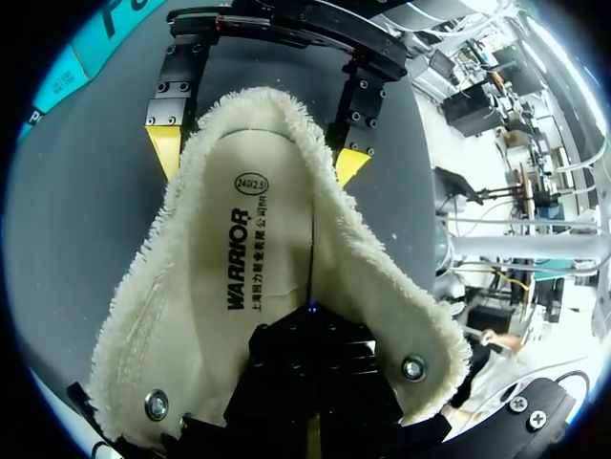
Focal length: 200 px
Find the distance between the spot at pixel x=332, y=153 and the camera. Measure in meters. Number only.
0.106
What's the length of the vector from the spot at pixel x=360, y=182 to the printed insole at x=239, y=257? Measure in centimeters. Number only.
10.3
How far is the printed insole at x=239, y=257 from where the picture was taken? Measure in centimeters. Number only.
9.5
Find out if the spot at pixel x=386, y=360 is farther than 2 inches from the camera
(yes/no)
Yes.
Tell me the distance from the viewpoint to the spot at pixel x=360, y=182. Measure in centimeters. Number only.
14.7
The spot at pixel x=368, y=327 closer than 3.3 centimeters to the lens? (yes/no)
No.
